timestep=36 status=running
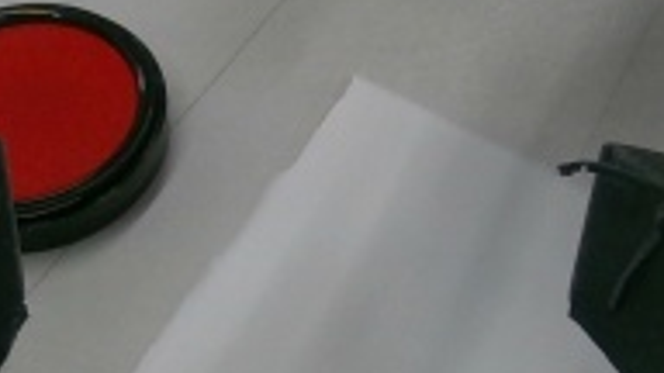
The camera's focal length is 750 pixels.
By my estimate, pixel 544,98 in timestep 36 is 208 millimeters from the camera.
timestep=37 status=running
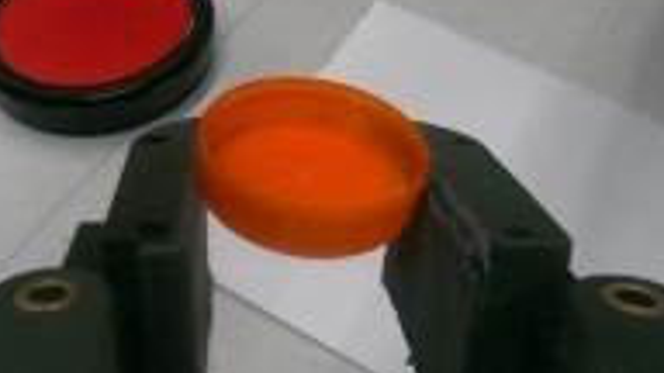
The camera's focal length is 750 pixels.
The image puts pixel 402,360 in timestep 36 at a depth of 162 millimeters.
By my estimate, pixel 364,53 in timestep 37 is 225 millimeters from the camera.
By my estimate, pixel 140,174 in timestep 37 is 83 millimeters from the camera.
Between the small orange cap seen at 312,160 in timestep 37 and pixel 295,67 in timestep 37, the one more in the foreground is the small orange cap seen at 312,160 in timestep 37.
